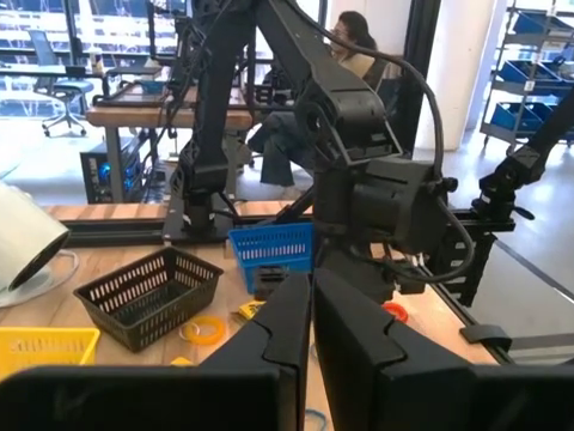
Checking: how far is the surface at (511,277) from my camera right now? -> 2.22 metres
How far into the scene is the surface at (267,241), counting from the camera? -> 0.65 metres
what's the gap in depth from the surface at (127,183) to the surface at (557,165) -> 2.26 metres
